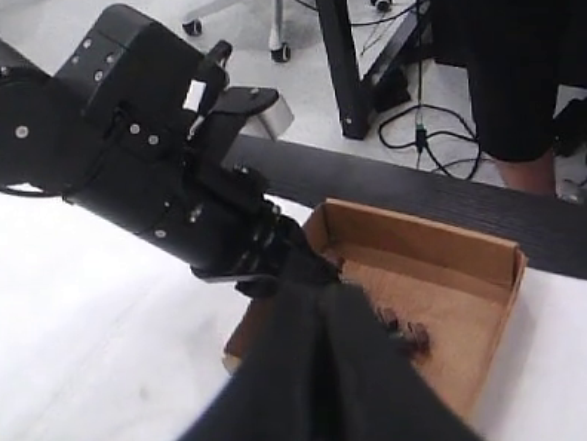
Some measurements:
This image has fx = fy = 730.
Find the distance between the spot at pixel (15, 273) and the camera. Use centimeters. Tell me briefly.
Relative to the camera, the spot at pixel (15, 273) sits at a depth of 63 centimeters.

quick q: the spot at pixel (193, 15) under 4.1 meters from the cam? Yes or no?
Yes

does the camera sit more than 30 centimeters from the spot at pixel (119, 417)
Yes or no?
Yes

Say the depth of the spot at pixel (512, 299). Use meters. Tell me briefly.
The camera sees the spot at pixel (512, 299) at a depth of 0.48 meters.

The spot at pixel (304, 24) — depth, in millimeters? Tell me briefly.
The distance between the lens and the spot at pixel (304, 24) is 2116 millimeters.

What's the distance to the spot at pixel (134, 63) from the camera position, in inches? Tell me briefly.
The spot at pixel (134, 63) is at a depth of 15 inches.

